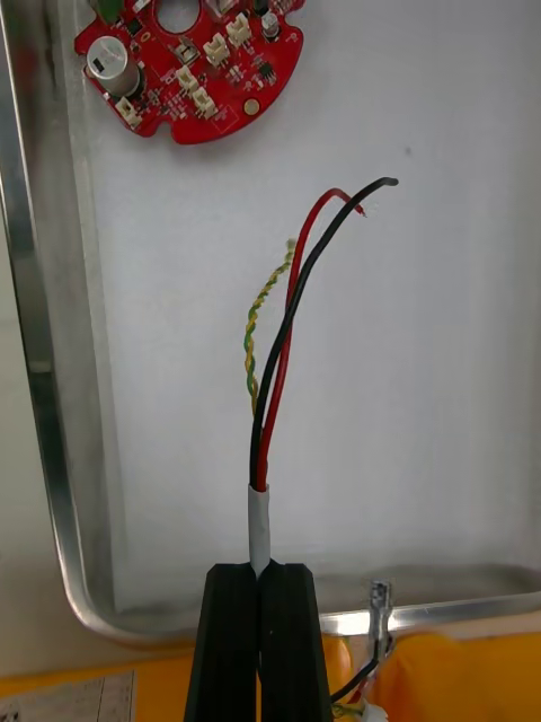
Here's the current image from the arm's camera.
camera to pixel (82, 439) distance pls
Round it. Tell me briefly. -> Its depth is about 8 inches.
Estimate the distance between the camera and pixel (112, 639). Round it. Tell me briefly. -> 8 inches from the camera.
Give the depth of pixel (109, 475) relative to the camera. Round it. Tell me briefly. -> The depth is 9 inches.
Estimate the distance between the camera and pixel (229, 213). Round it. Tell me briefly. -> I'd say 8 inches.
